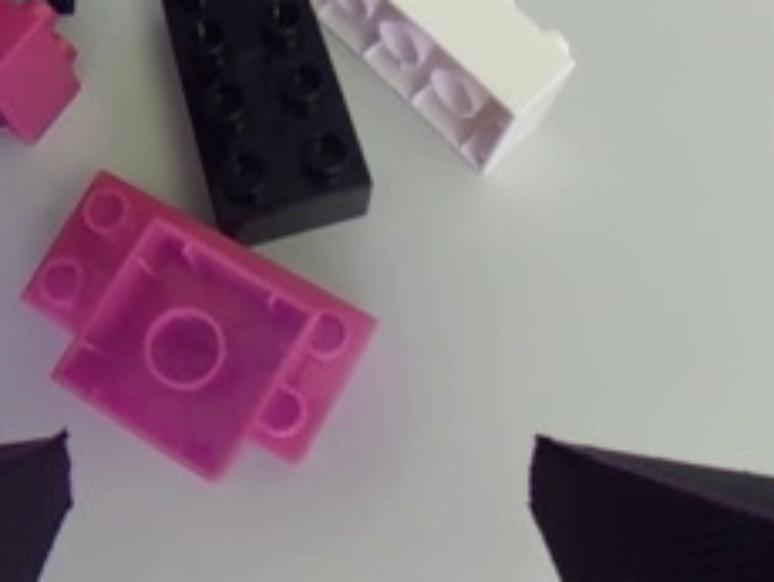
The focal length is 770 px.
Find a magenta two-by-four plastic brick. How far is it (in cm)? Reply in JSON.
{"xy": [217, 344], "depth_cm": 12.0}
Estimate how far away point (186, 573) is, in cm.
14.7
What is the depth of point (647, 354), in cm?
15.8
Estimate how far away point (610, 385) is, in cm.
15.7
